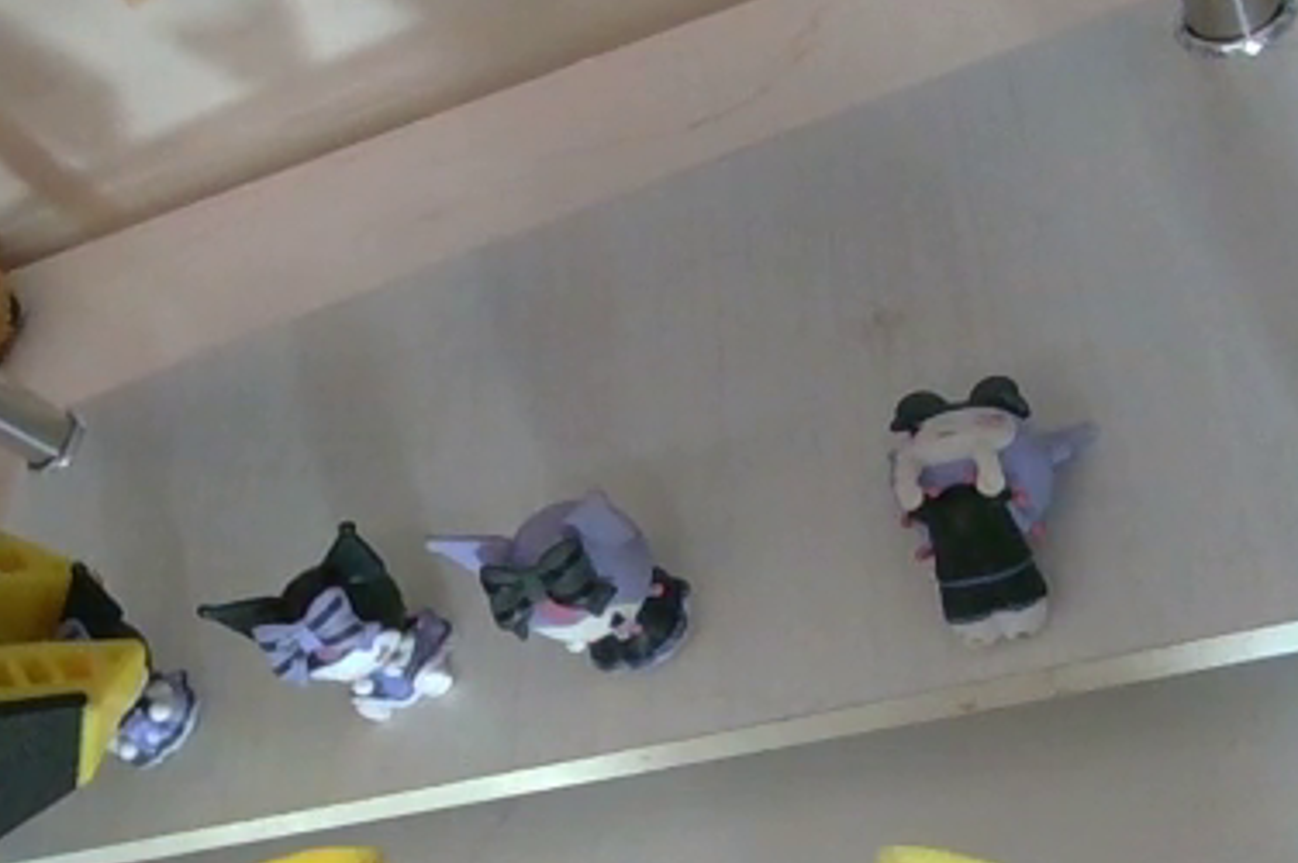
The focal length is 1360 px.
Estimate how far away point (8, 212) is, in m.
0.779
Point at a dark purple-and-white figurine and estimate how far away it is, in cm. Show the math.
Position in the image: (574, 578)
Endpoints: (511, 632), (634, 521)
Apparent span = √((634 − 511)² + (632 − 521)²) = 166 px
Physical span ≈ 4.0 cm
Depth = focal length × physical span / apparent span = 1360 × 4.0 / 166 = 32.8 cm
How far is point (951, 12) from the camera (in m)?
0.521
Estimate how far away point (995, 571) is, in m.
0.301
